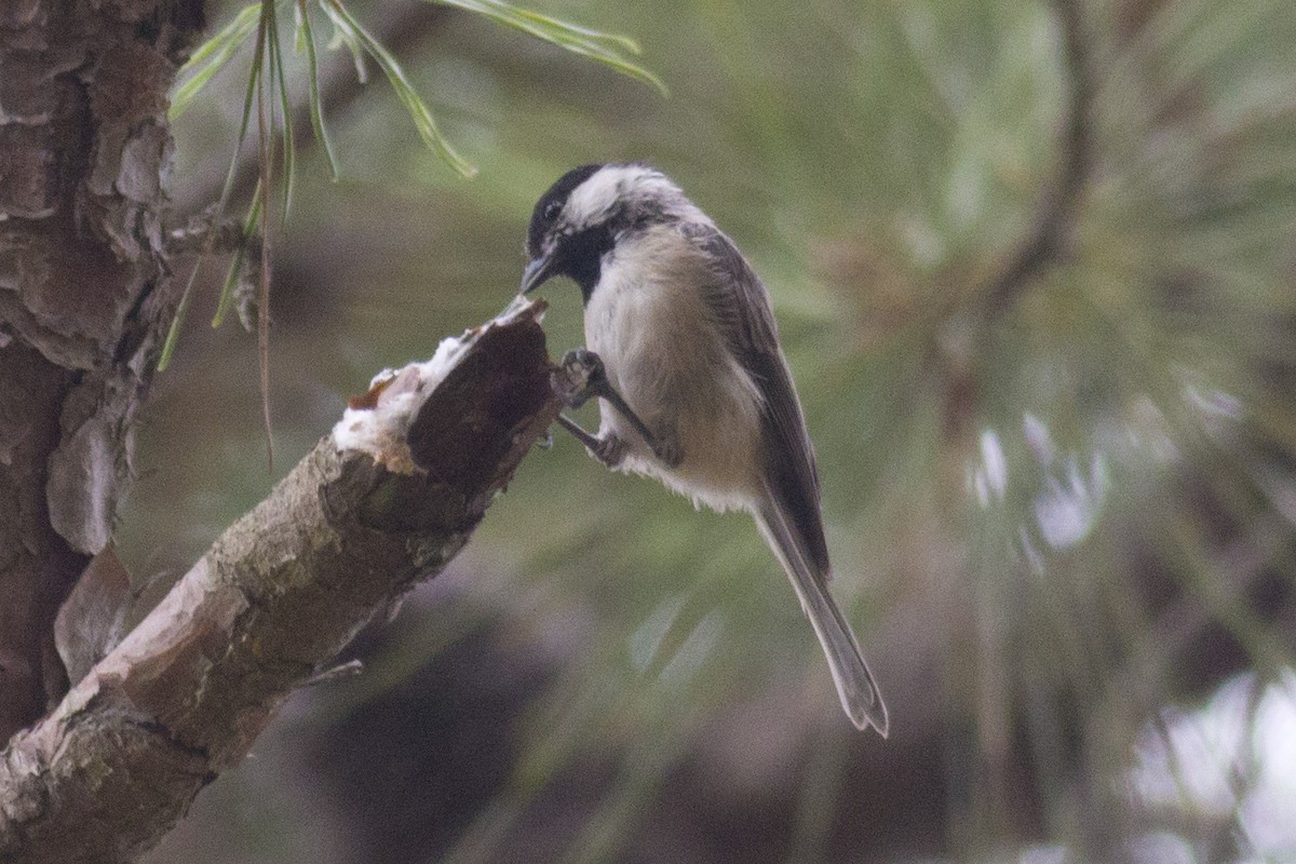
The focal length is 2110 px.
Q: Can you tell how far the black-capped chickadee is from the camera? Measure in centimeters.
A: 40.7 cm.
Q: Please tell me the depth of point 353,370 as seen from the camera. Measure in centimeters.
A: 41.6 cm.
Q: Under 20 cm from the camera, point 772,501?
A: No.
